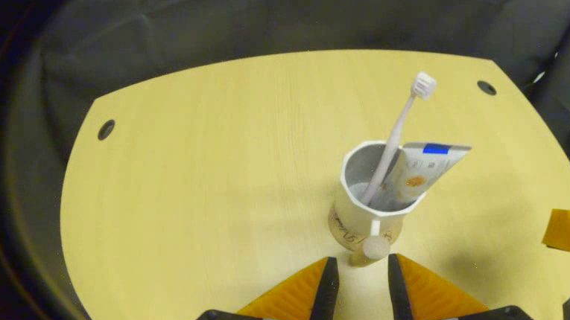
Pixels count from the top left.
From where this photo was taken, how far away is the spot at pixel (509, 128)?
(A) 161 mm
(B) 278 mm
B
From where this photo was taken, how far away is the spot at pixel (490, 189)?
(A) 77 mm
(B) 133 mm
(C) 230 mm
C
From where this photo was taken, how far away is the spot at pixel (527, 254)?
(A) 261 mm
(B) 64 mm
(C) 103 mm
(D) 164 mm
D
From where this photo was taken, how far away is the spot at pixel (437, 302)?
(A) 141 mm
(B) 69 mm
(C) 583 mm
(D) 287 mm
B
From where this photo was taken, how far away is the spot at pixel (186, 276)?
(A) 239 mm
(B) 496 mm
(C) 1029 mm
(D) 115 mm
A
